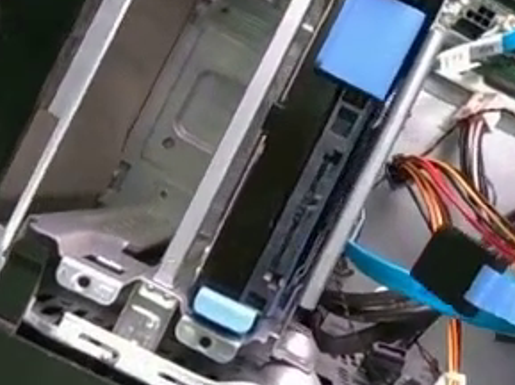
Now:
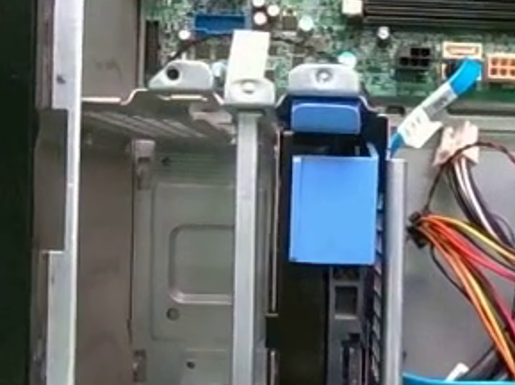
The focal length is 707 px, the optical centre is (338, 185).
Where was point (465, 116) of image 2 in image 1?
[498, 92]
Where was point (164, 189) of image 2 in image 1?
[212, 34]
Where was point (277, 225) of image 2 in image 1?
[314, 38]
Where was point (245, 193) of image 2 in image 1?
out of view
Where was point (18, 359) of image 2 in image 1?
[63, 22]
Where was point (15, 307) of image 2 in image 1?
out of view
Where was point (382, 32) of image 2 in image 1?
out of view
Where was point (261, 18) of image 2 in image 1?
out of view
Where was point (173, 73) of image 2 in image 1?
out of view
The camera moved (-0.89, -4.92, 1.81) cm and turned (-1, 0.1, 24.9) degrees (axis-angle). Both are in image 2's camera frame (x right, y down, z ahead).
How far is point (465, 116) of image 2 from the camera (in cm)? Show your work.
Match in image 1: (498, 92)
Lens distortion: small
Corrected for the turn = (498, 92) rotated by (1, -0.1, -24.9) degrees = (440, 21)
Disparity in y = 21 - 116 = -95 px
Pixels from centre = 21 - 185 = -164 px
Depth = (focal length · move down - pixels from centre · move ahead) / disparity = (707 · (-4.92) - (-164) · 1.81) / (-95) = (-3478.44 - (-296.84)) / (-95) = -3181.6 / (-95) = 33.5 cm
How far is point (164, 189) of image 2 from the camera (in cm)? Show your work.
Match in image 1: (212, 34)
Lens distortion: small
Corrected for the turn = (212, 34) rotated by (1, -0.1, -24.9) degrees = (156, 89)
Disparity in y = 89 - 189 = -100 px
Pixels from centre = 89 - 185 = -96 px
Depth = (focal length · move down - pixels from centre · move ahead) / disparity = (707 · (-4.92) - (-96) · 1.81) / (-100) = (-3478.44 - (-173.76)) / (-100) = -3304.68 / (-100) = 33.0 cm
